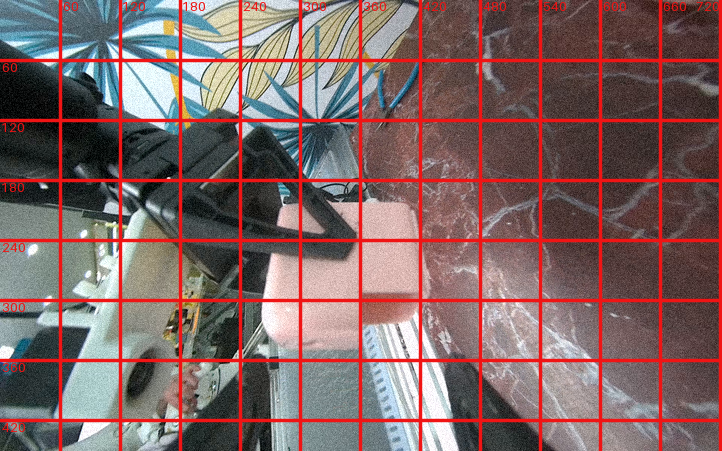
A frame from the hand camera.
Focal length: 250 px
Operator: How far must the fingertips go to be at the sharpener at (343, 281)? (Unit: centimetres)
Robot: 3.4 cm
